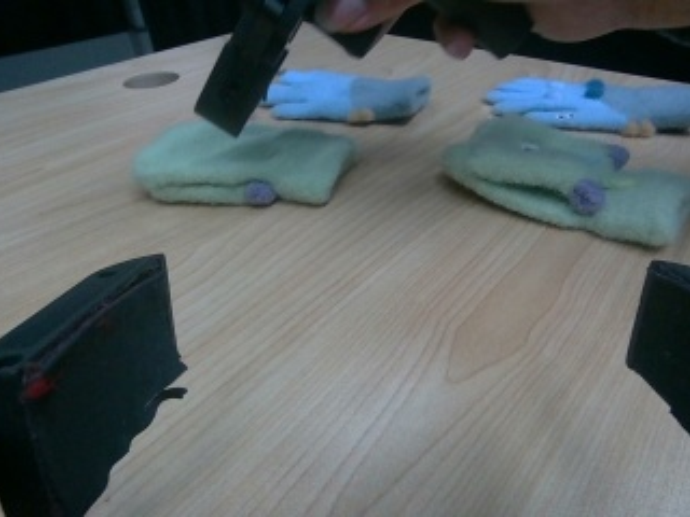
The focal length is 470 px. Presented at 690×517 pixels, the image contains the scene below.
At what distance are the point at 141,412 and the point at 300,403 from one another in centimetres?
7.5

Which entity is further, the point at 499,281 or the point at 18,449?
the point at 499,281

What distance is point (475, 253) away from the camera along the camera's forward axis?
209 millimetres

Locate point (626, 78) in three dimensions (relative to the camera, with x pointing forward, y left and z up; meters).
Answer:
(0.383, -0.236, 0.151)

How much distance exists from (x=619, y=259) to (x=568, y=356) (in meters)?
0.07

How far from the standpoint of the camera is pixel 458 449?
5.35 inches

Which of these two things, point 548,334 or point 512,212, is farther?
point 512,212

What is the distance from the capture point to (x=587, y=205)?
8.25 inches

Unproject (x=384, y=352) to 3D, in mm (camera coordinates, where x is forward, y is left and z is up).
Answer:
(167, -14, -33)

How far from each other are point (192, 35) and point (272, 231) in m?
1.57

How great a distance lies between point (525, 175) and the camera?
8.70 inches

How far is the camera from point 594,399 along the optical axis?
0.481ft

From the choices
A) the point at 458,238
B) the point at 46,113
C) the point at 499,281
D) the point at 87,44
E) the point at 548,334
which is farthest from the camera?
the point at 87,44

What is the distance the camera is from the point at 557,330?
0.17m

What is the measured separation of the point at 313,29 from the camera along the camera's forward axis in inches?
22.27

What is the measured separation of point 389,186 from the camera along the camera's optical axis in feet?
0.85

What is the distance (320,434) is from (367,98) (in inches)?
10.00

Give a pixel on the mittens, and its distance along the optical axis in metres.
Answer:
(244, 166), 0.244 metres
